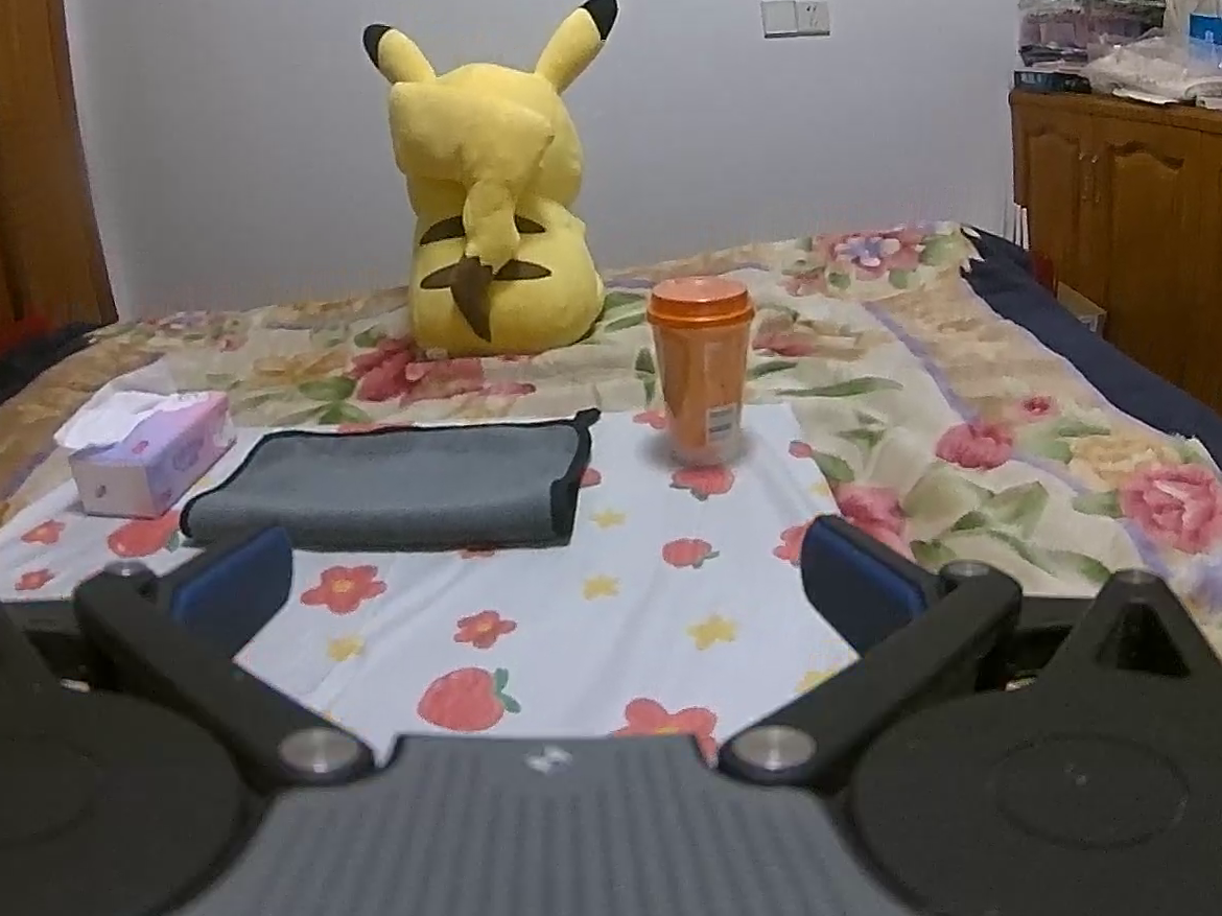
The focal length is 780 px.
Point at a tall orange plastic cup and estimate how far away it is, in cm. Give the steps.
Pixel: (701, 319)
Opposite edges: (658, 371), (745, 371)
Apparent size = 745 − 658 = 87 px
Actual size ≈ 6.5 cm
Depth = focal length × actual size ÷ apparent size = 780 × 6.5 ÷ 87 = 58.3 cm
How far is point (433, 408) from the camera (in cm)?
81.2
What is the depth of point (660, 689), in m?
0.361
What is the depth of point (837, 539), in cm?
11.5
